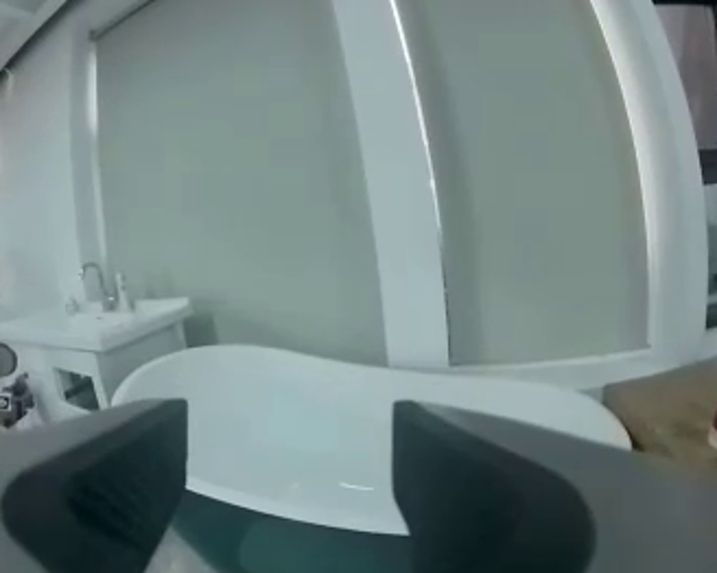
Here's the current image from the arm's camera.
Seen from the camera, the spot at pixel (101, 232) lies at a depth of 152 cm.
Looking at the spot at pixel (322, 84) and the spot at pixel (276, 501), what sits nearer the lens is the spot at pixel (276, 501).
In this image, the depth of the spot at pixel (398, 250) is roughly 111 cm.
